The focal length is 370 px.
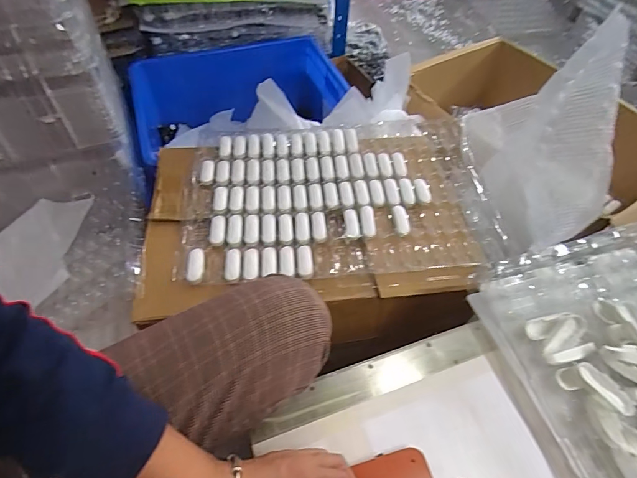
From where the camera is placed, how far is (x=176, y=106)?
127.4 cm

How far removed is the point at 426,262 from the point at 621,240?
268 millimetres

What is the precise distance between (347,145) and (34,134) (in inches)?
24.40

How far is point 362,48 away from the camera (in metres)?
1.418

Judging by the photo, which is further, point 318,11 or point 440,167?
point 318,11

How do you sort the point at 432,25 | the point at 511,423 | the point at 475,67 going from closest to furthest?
1. the point at 511,423
2. the point at 475,67
3. the point at 432,25

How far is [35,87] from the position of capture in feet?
2.190

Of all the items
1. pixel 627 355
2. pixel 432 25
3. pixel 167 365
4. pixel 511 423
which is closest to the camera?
pixel 167 365

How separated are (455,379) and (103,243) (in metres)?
0.656

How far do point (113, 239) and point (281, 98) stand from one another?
0.482m

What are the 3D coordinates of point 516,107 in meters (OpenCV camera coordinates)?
(0.441, -0.293, 0.831)

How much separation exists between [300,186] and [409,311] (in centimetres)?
32.2

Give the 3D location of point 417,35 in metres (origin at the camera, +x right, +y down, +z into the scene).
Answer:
(0.541, -1.115, 2.049)

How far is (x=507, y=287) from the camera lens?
0.499 meters

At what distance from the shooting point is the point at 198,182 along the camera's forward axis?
737 millimetres

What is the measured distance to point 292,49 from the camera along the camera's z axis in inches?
48.91

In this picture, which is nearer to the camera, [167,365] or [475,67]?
[167,365]

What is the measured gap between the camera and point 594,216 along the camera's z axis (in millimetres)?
632

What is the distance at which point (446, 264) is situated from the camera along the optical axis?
63.7 centimetres

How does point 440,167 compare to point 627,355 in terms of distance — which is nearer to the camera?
point 627,355

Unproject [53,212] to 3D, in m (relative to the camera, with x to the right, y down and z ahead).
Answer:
(-0.568, -0.057, 0.799)

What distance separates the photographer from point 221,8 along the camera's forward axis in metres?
1.106

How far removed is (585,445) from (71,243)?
0.890 m
